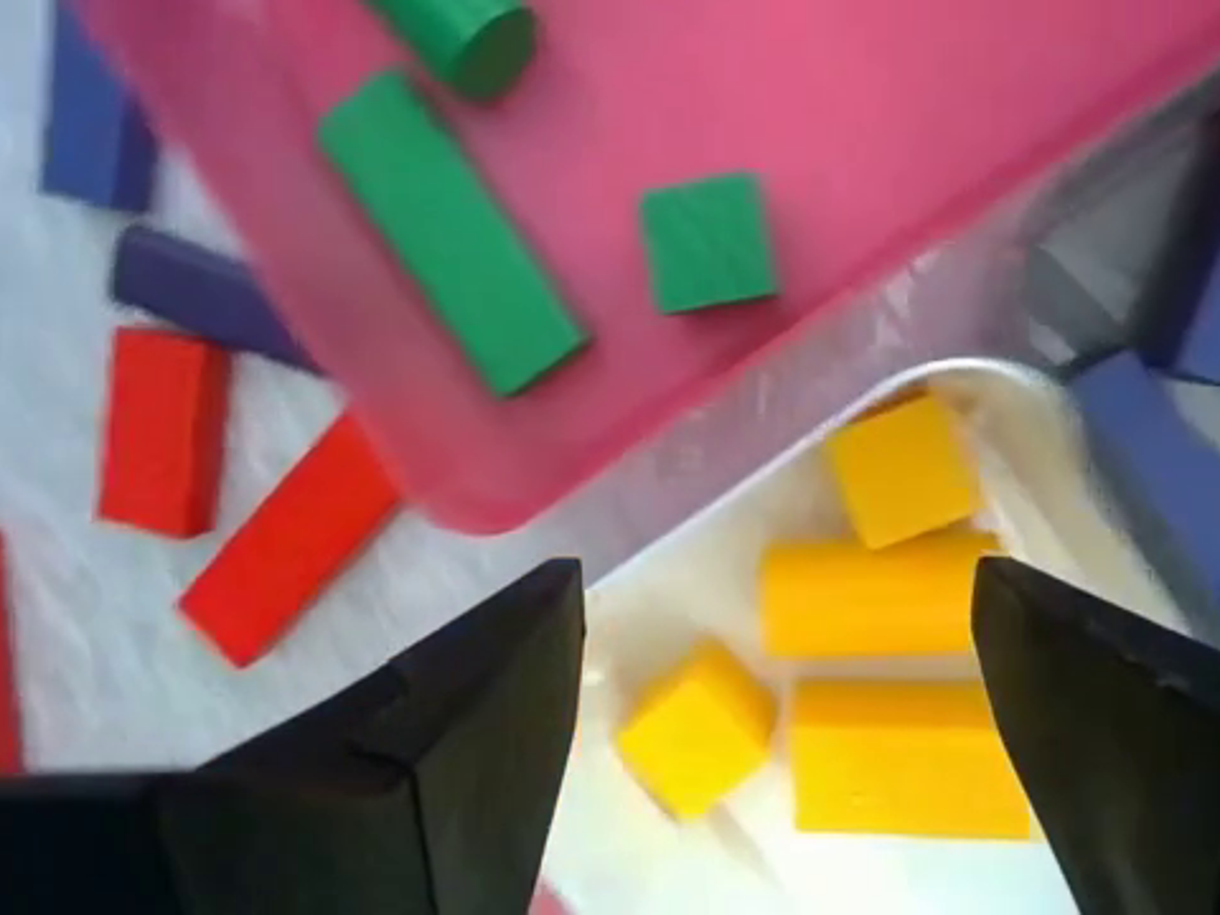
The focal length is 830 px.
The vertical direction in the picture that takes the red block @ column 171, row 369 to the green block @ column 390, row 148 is up.
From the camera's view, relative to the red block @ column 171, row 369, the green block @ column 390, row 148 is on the right.
